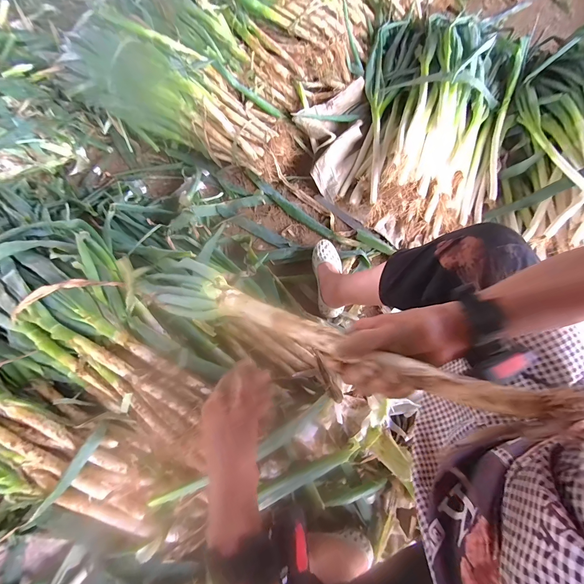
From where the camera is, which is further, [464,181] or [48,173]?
[48,173]

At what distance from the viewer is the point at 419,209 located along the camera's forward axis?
889mm

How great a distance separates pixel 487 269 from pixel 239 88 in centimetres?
106.6

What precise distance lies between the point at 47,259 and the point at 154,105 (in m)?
0.649

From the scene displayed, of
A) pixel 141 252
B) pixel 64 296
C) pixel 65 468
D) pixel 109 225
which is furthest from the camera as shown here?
pixel 109 225

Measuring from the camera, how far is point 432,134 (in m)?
0.948

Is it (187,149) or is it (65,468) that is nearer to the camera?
(65,468)

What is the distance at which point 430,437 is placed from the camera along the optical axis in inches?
19.04

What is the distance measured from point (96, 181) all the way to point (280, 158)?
73.8cm

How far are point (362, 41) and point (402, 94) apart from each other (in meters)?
0.398

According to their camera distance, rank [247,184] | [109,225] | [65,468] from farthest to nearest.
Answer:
1. [247,184]
2. [109,225]
3. [65,468]

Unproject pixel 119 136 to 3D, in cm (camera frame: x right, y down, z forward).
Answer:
(-70.1, -63.8, 123.2)

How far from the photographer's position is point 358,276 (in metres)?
0.702

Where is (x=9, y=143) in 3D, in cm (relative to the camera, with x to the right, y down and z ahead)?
(-100.1, -53.0, 109.0)

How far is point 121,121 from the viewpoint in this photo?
1150 mm

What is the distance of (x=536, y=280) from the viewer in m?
0.285

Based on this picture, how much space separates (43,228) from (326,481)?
104.4cm

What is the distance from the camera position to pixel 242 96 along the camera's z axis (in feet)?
3.608

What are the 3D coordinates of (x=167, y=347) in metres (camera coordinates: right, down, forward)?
(-0.299, 0.134, 0.724)

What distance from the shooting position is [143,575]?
62.7 cm

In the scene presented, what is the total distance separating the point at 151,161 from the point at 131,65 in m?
0.302

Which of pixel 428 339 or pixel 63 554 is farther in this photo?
pixel 63 554

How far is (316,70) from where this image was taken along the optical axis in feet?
3.653
